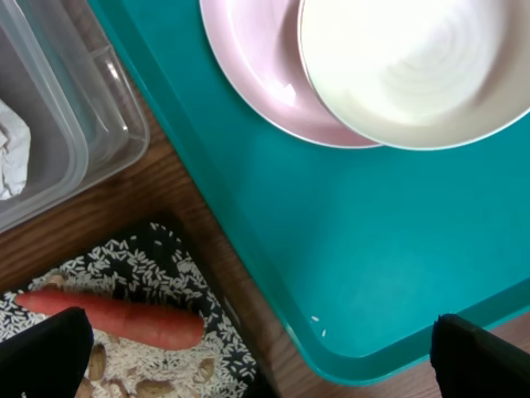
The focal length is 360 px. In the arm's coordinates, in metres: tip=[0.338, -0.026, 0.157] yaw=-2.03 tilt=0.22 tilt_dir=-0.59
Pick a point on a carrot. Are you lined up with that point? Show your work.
Carrot: pixel (167, 327)
Going straight down, the gripper lands at: (255, 193)
Offset right in the picture ~ -0.061 m
Offset up in the picture ~ -0.088 m
Picture right, in the arm's axes = (cos(yaw), sin(yaw)) = (cos(-2.03), sin(-2.03)) = (-0.443, -0.896)
Picture up, in the arm's axes = (-sin(yaw), cos(yaw)) = (0.896, -0.443)
Move = offset right * picture right + offset up * picture up = -0.061 * (-0.443, -0.896) + (-0.088) * (0.896, -0.443) = (-0.052, 0.094) m
Goal = tip + move = (0.338, -0.026) + (-0.052, 0.094) = (0.286, 0.068) m
Distance to move = sqrt((-0.052)**2 + 0.094**2) = 0.107 m
Lined up (within 0.02 m)? 0.107 >= 0.02, so no
